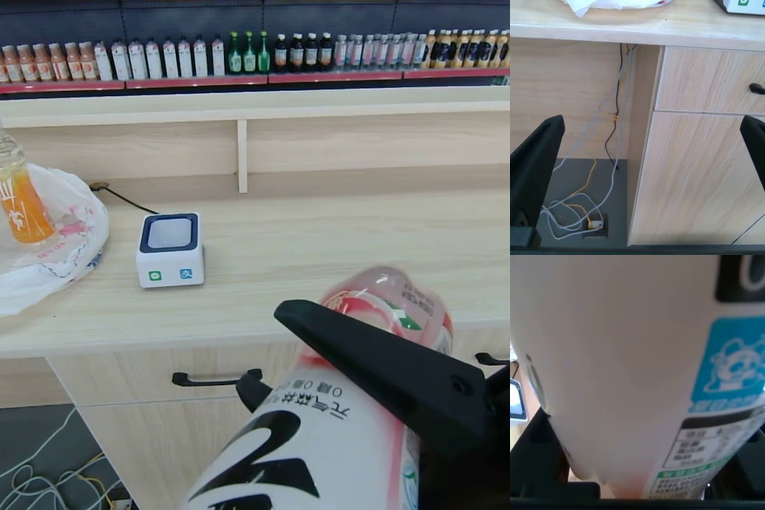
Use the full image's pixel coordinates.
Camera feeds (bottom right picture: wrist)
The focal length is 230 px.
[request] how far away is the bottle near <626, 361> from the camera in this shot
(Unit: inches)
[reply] 1.7 in
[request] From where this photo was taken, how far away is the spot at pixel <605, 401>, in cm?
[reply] 4.9 cm
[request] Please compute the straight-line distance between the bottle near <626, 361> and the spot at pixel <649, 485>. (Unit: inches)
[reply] 1.8 in
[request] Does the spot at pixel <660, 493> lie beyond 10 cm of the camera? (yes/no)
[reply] no
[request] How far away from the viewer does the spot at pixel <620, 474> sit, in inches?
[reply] 2.7 in
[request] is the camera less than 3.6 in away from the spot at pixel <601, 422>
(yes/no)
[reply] yes
